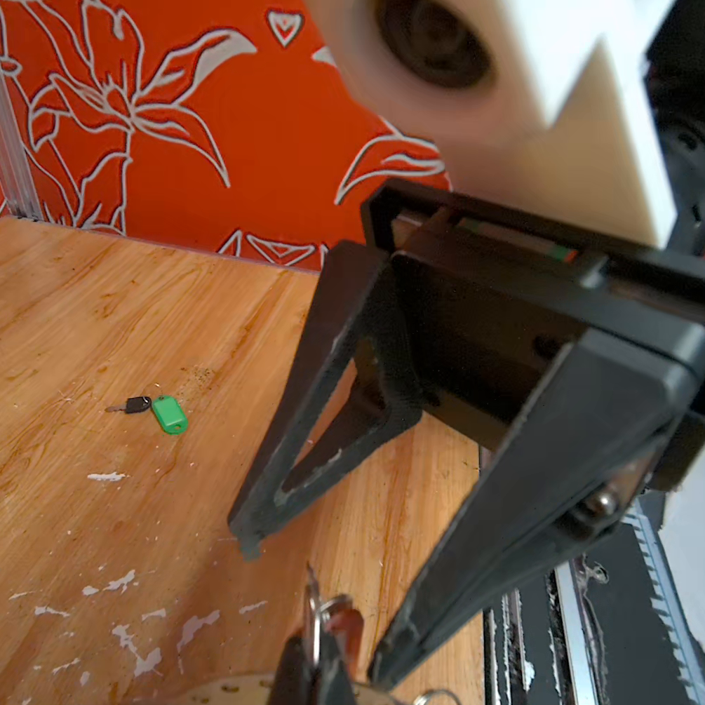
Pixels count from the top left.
How far do I need to slide sideways to line up with the green tagged key seen at x=168, y=413?
Answer: Left: 12.7cm
Tell me the along-axis distance from the gripper's tips to the green tagged key seen at x=168, y=413.
Answer: About 31.6cm
